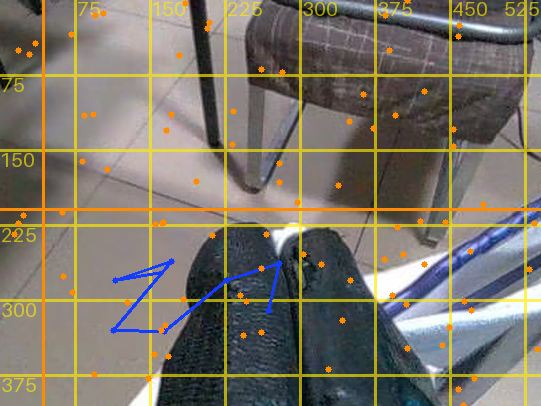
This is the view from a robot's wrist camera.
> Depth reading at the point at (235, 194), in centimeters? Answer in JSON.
{"estimate_cm": 121.3}
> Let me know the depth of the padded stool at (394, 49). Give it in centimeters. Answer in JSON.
{"estimate_cm": 83.6}
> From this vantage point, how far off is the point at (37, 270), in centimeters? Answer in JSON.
{"estimate_cm": 108.1}
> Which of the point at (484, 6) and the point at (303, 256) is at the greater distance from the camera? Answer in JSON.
{"estimate": "point at (484, 6)"}
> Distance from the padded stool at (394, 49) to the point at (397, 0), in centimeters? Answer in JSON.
{"estimate_cm": 11.5}
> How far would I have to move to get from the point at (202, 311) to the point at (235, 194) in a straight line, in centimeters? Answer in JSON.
{"estimate_cm": 114.5}
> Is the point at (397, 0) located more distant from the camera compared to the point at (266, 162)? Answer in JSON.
{"estimate": false}
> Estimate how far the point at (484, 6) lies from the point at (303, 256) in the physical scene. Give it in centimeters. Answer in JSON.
{"estimate_cm": 93.8}
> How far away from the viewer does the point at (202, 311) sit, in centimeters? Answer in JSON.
{"estimate_cm": 7.1}
